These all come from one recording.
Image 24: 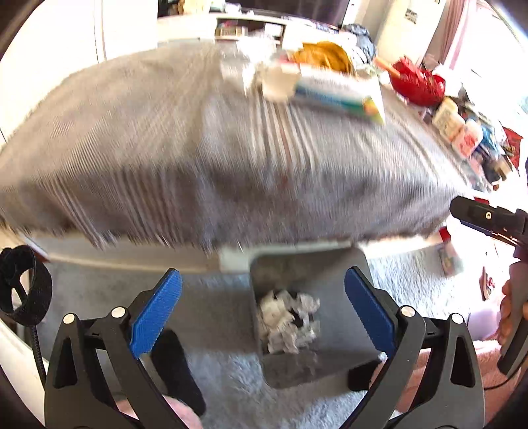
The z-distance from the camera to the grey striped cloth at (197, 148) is 0.156 m.
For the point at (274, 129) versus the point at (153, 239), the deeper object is the point at (153, 239).
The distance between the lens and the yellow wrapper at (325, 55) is 0.240 m.
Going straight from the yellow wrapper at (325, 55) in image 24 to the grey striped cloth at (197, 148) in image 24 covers 0.261 m.
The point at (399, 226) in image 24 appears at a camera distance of 0.301 m.
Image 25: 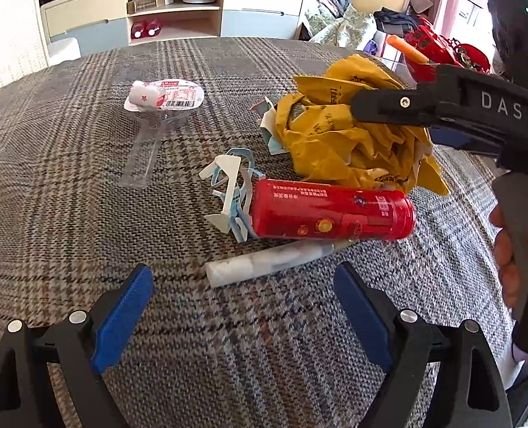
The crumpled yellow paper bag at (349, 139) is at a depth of 0.127 m.
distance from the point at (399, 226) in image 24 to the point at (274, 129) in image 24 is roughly 0.278 m
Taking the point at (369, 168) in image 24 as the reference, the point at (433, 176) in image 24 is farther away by 0.031 m.
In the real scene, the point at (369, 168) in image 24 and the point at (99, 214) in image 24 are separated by 0.294 m, point to point.
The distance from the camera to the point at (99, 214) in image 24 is 0.170 m.
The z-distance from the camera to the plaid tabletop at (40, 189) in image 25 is 0.128 m.
